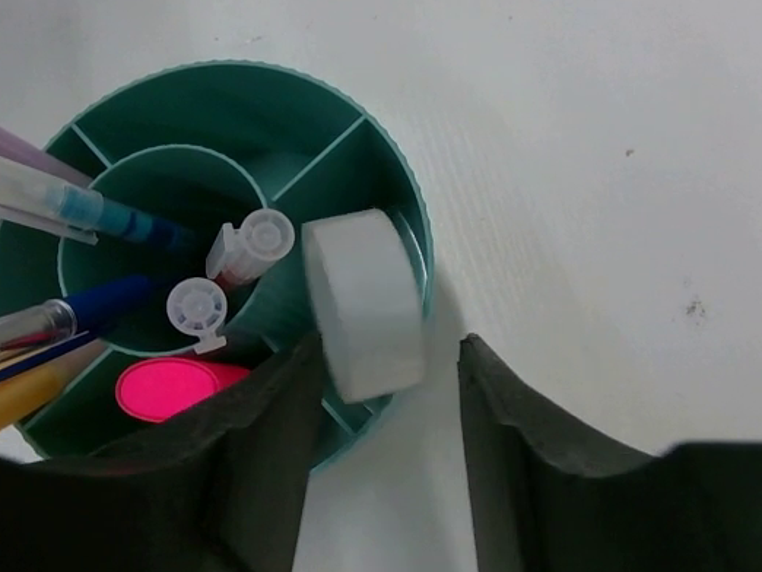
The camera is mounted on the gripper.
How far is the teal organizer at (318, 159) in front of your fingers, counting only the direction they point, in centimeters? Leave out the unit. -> 6.6
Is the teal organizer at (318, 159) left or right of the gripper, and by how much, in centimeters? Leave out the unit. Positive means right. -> -2.5
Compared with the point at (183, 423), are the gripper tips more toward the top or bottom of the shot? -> top
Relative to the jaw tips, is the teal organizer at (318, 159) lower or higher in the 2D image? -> higher
